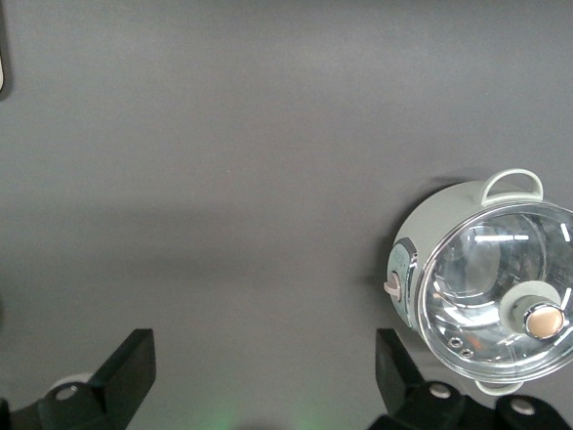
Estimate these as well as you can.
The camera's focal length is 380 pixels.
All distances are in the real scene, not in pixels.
The distance separating the spot at pixel x=77, y=43 and the spot at pixel x=424, y=284 is roughly 22 in.
From the camera's viewpoint, the closer of the spot at pixel x=192, y=280 and the spot at pixel x=424, y=284 is the spot at pixel x=424, y=284.
The actual distance between the spot at pixel x=204, y=56 and the spot at pixel x=277, y=46 is close to 4 in.
